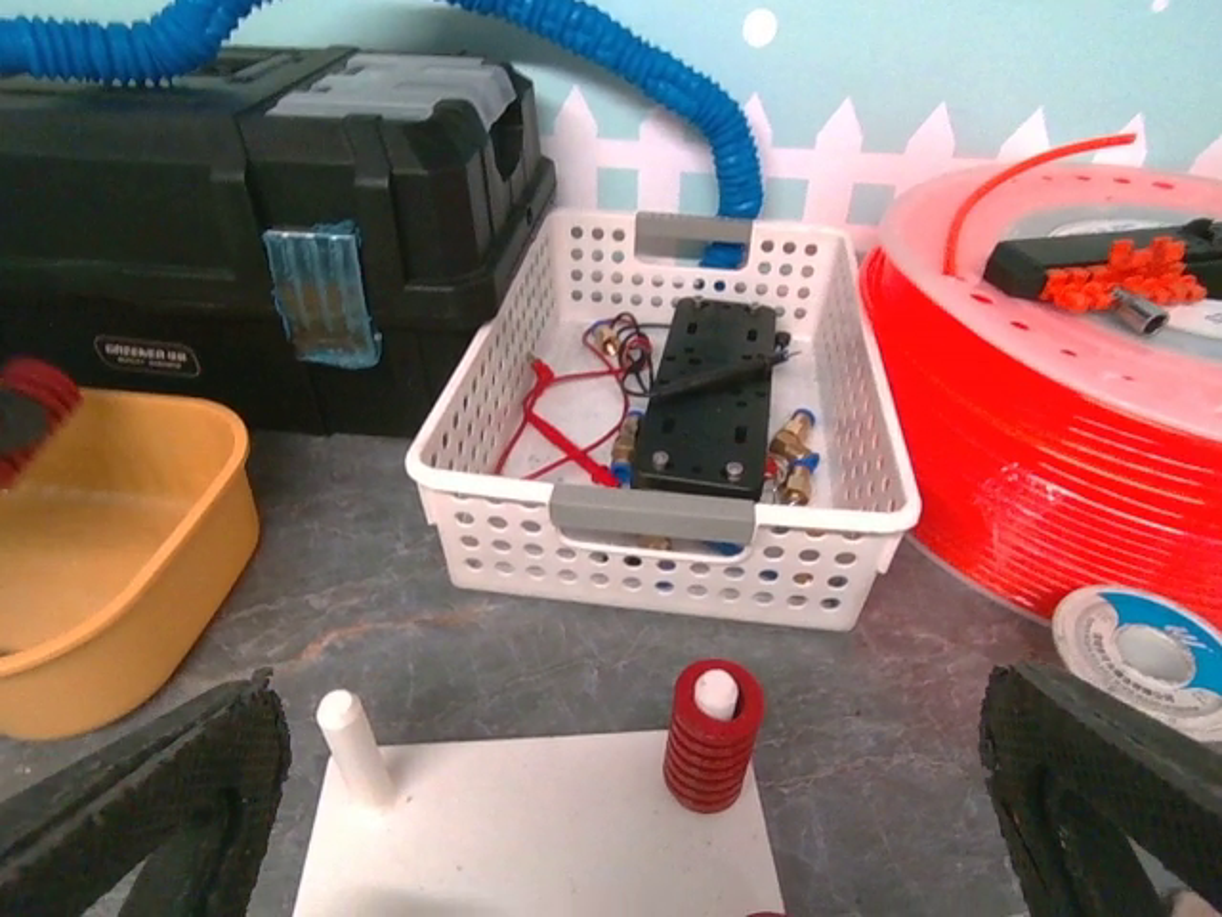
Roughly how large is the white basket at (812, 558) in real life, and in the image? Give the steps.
True size ~ 20.2 cm
Edges: (447, 386), (899, 436)
Apparent size = sqrt((899 - 447)**2 + (436 - 386)**2) = 455 px
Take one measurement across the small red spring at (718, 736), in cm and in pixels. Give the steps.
True size ~ 2.7 cm
Edges: (670, 730), (755, 742)
Apparent size = sqrt((755 - 670)**2 + (742 - 730)**2) = 86 px
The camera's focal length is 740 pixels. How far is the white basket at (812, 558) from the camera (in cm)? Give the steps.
Distance from the camera = focal length * true size / apparent size = 740 * 20.2 / 455 = 32.9 cm
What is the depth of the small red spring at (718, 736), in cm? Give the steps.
Distance from the camera = focal length * true size / apparent size = 740 * 2.7 / 86 = 23.2 cm
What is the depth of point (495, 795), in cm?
26.4
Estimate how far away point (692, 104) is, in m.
0.437
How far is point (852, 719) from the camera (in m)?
0.305
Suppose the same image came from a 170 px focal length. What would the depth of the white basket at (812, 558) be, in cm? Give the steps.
Distance from the camera = focal length * true size / apparent size = 170 * 20.2 / 455 = 7.5 cm
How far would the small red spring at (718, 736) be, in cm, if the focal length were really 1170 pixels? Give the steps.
Distance from the camera = focal length * true size / apparent size = 1170 * 2.7 / 86 = 36.7 cm
